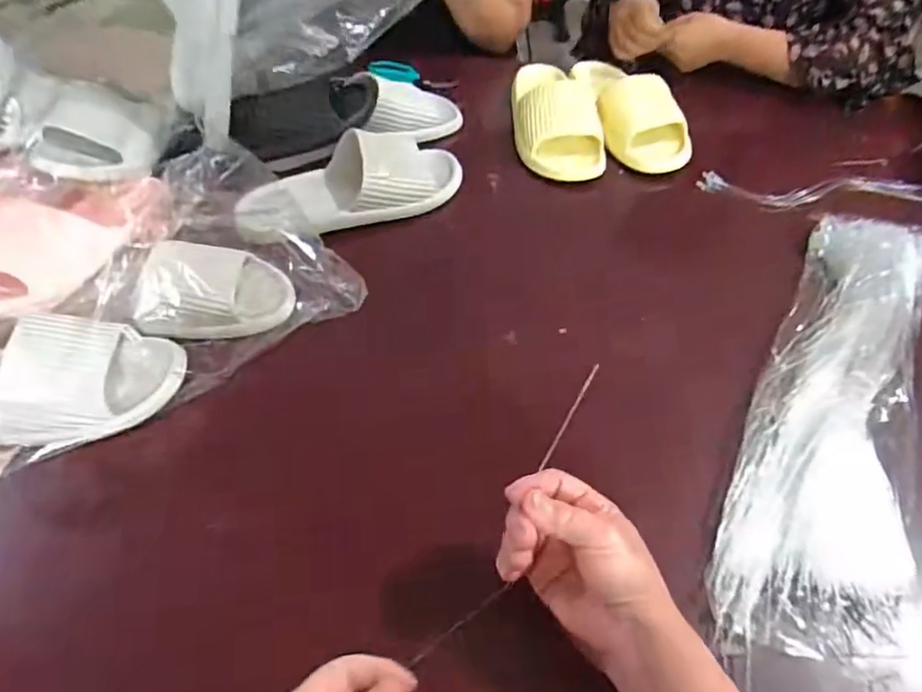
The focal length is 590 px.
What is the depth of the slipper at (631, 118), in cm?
83.3
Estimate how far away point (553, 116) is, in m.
0.792
